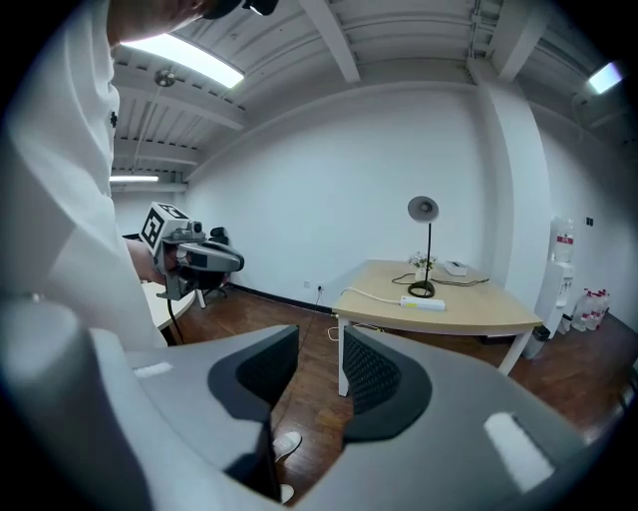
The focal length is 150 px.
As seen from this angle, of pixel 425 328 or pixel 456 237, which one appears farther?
pixel 456 237

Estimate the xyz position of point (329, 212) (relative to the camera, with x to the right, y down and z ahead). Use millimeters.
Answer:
(100, -426, 1536)

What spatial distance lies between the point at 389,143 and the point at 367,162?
0.912ft

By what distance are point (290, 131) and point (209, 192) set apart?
85.75 inches

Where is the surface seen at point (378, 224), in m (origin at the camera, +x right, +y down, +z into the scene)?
(0.542, -0.268, 1.333)

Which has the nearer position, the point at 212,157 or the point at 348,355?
the point at 348,355

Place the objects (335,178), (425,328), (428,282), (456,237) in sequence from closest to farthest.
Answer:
(425,328) → (428,282) → (456,237) → (335,178)

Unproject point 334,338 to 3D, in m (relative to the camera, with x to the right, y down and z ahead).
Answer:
(0.145, 0.857, 1.379)

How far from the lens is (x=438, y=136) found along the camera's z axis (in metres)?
0.934

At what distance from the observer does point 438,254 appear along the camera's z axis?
1.128 m

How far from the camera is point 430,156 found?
1.013 meters

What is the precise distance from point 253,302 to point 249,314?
12.54 inches

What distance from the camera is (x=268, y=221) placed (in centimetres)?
195.3

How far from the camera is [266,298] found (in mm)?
2258

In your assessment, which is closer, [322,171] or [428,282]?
[428,282]

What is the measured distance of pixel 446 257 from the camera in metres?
1.098

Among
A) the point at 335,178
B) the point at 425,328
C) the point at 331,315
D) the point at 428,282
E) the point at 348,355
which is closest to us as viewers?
the point at 348,355

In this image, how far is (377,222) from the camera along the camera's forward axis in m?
1.335

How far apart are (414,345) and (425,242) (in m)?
1.412

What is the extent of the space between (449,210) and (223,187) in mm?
3220

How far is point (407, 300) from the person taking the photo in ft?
1.947

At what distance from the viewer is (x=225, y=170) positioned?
2219 mm

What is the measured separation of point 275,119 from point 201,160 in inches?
87.65
